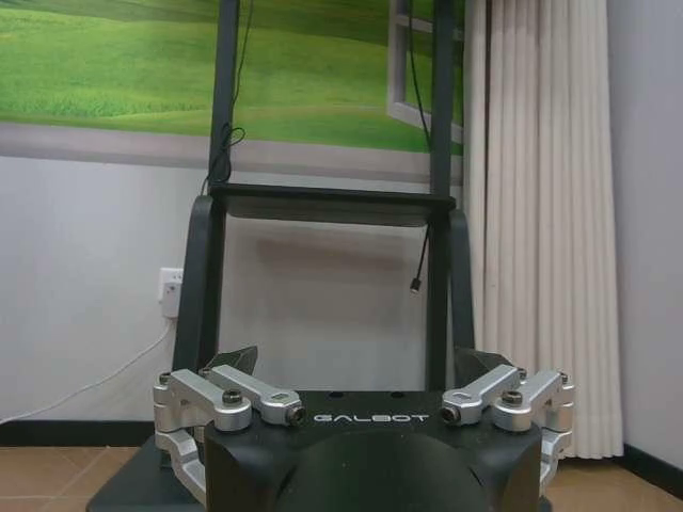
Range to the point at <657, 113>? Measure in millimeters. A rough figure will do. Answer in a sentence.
The picture puts the point at <657, 113> at a depth of 939mm.
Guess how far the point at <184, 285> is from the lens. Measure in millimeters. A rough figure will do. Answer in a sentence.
The range from the camera to the point at <184, 285> is 778mm.
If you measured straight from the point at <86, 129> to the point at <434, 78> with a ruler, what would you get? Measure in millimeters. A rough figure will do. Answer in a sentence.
Taking depth into account, the point at <86, 129> and the point at <434, 78> are 868mm apart.
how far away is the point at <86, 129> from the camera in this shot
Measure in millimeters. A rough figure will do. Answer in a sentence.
The distance from the camera to the point at <86, 129> is 1032mm.
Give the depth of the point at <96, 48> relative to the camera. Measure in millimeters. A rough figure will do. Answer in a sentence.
The distance between the lens and the point at <96, 48> is 1046mm.
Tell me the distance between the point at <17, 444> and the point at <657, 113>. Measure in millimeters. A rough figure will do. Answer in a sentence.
A string stretched from the point at <17, 444> to the point at <657, 113> would measure 1659mm.
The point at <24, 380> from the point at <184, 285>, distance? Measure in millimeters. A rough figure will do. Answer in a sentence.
The point at <184, 285> lies at a distance from the point at <24, 380> of about 558mm.
